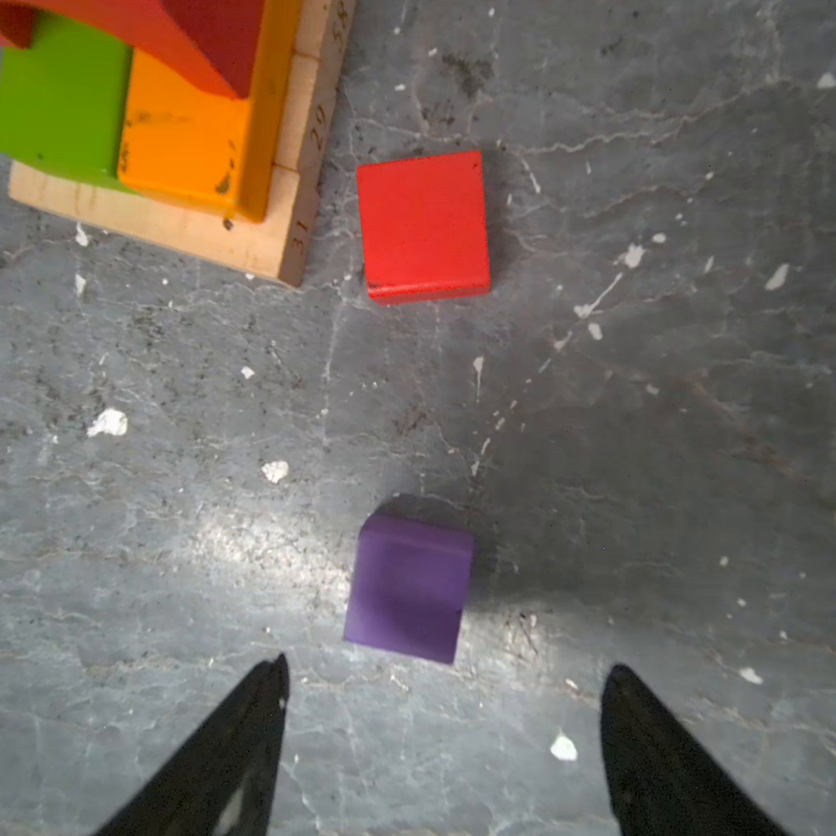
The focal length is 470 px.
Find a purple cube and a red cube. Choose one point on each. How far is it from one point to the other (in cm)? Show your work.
Purple cube: at (408, 584), depth: about 12.1 cm
Red cube: at (424, 221), depth: about 11.3 cm
Difference across the image: about 8.4 cm
Depth difference = 12.1 - 11.3 = 0.8 cm
Distance = sqrt(difference across the image^2 + depth difference^2) = sqrt(8.4^2 + 0.8^2) = 8.4 cm
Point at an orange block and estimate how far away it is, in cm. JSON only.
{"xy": [186, 134], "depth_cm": 10.2}
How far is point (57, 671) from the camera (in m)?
0.149
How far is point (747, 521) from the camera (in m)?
0.127
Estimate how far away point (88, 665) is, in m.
0.147
